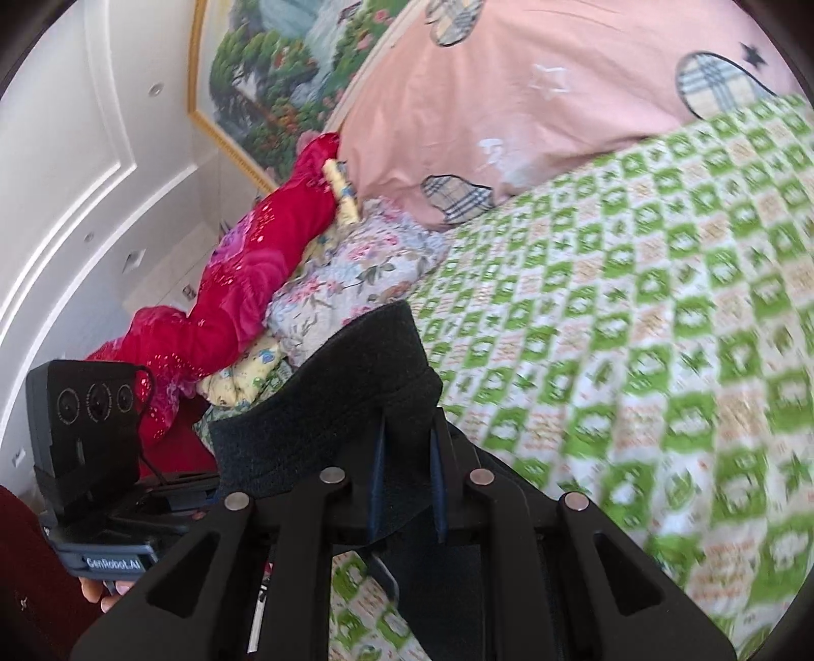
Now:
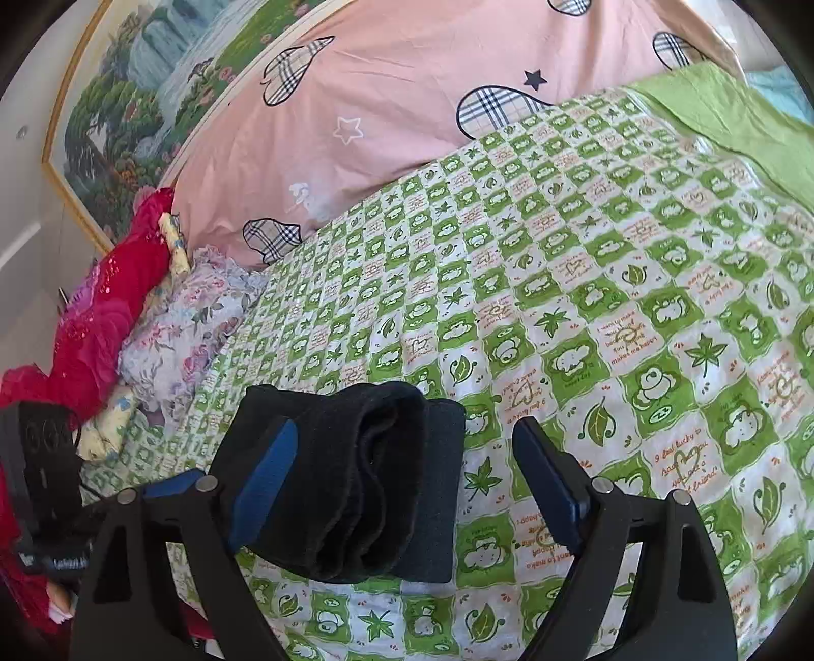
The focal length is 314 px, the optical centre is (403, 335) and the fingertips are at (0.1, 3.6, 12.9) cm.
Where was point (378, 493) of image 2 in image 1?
out of view
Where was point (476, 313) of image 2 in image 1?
[717, 404]
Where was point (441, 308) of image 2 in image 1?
[674, 371]
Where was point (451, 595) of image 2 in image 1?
out of view
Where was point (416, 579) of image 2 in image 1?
out of view
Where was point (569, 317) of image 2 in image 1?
out of view
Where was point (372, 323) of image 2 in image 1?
[580, 356]
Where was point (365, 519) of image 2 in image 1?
out of view
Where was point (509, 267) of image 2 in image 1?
[763, 338]
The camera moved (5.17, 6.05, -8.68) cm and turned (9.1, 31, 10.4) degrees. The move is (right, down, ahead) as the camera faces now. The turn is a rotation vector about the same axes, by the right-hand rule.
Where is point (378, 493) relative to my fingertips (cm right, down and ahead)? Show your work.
Same point in image 1: out of view, so can't triangulate
Depth ~ 14.5 cm
Right of the camera ~ -1.2 cm
Down from the camera ~ 8.0 cm
Offset = (right, down, depth) - fingertips = (-1.2, 8.0, 14.5) - (0.1, 3.6, 12.9) = (-1.3, 4.4, 1.6) cm
Is that point where the fingertips would close? no
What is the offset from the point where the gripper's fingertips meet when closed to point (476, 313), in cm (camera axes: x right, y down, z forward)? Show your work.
Same point in image 1: (717, 404)
Lens distortion: significant, but it mostly cancels in the depth
Corrected for the turn = (717, 404) rotated by (-9.1, -31, -10.4) degrees = (495, 401)
Shift in y = 401 - 313 = 88 px
Pixels from centre = 401 - 335 = 66 px
Depth = (focal length * move down - pixels from centre * move ahead) / shift = (314 * 6.05 - 66 * (-8.68)) / 88 = (1899.7 - (-572.88)) / 88 = 2472.58 / 88 = 28.1 cm
Right of the camera ~ 6.7 cm
Down from the camera ~ -2.0 cm
Offset = (right, down, depth) - fingertips = (6.7, -2.0, 28.1) - (0.1, 3.6, 12.9) = (6.6, -5.6, 15.2) cm
Is that point where the fingertips would close? no
